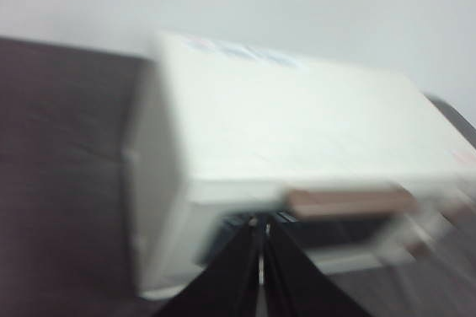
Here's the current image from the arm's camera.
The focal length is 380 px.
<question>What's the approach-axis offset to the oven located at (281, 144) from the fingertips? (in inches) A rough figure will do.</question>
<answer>About 8 in, forward only.</answer>
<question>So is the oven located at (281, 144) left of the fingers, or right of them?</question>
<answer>Right, that's it.</answer>
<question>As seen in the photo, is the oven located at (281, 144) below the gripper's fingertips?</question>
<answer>No.</answer>
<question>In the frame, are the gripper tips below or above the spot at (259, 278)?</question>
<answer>In the frame, the gripper tips are above the spot at (259, 278).</answer>
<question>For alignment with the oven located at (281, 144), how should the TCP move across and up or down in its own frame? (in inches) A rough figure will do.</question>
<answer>Go 1 in right and 2 in down.</answer>
